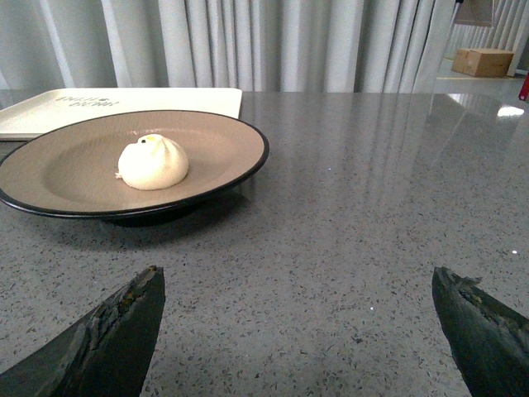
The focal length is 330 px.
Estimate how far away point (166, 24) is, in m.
0.649
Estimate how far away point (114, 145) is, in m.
0.352
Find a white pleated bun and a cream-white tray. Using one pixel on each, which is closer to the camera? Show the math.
White pleated bun: at (153, 162), depth ≈ 26.5 cm
Cream-white tray: at (50, 112), depth ≈ 55.7 cm
Depths: 26.5 < 55.7
Answer: white pleated bun
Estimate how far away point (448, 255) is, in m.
0.241
